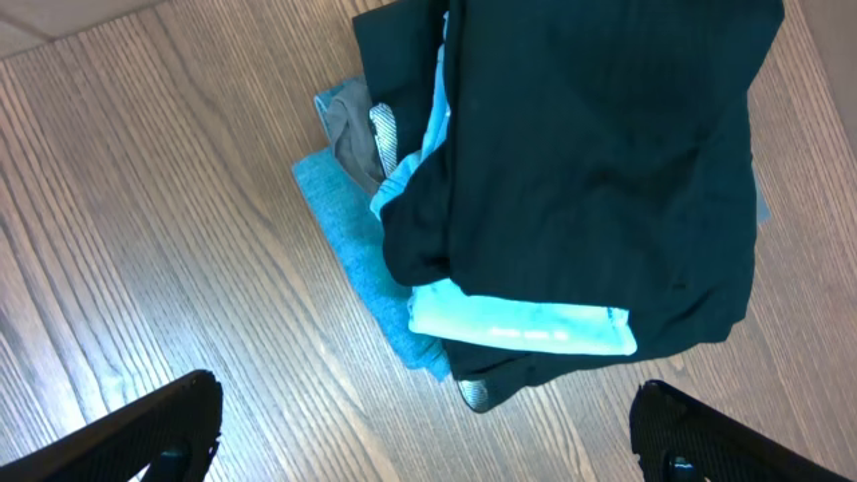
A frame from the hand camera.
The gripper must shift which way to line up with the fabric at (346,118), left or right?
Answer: Left
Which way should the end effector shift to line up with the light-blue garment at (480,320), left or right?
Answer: Right
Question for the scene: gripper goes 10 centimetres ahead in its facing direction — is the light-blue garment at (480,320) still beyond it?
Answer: Yes
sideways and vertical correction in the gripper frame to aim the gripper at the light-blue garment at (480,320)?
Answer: Right 1.3 inches / down 3.7 inches
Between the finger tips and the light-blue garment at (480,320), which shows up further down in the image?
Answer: The finger tips
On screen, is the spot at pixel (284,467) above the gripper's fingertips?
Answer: No
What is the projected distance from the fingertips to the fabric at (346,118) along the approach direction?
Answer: 9.7 inches
